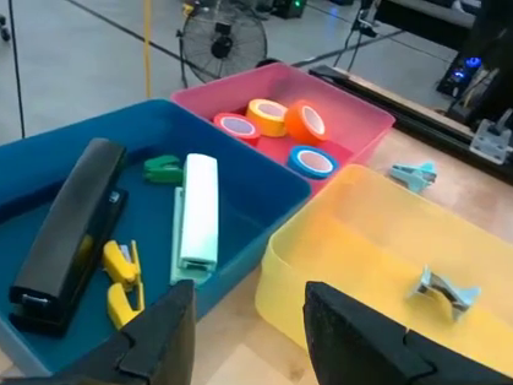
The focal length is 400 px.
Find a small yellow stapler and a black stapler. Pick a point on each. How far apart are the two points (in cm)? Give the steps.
Small yellow stapler: pixel (121, 263), depth ≈ 29.2 cm
Black stapler: pixel (75, 233), depth ≈ 26.2 cm
Difference in the image plane ≈ 3.3 cm
Depth difference = 29.2 - 26.2 = 3.0 cm
Straight-line distance = sqrt(difference in the image plane^2 + depth difference^2) = sqrt(3.3^2 + 3.0^2) = 4.5 cm
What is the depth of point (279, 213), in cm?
37.0
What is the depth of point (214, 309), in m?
0.305
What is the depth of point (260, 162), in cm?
36.2
